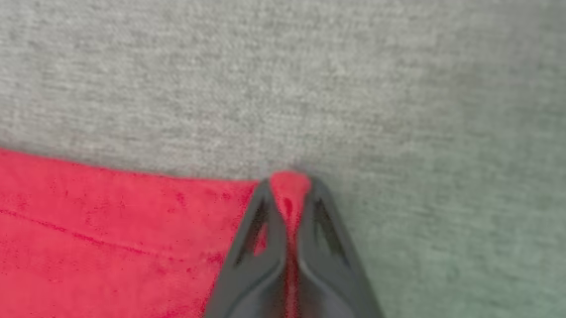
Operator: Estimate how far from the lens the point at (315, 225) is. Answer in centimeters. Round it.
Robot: about 9 cm
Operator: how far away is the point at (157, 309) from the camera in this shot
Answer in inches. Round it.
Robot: about 4 in
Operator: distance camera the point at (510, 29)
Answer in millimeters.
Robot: about 92 mm
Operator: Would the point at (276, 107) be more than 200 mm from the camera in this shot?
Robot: no
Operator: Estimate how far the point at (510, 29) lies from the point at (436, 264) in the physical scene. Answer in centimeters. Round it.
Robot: about 5 cm
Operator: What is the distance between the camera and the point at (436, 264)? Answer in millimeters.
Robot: about 93 mm
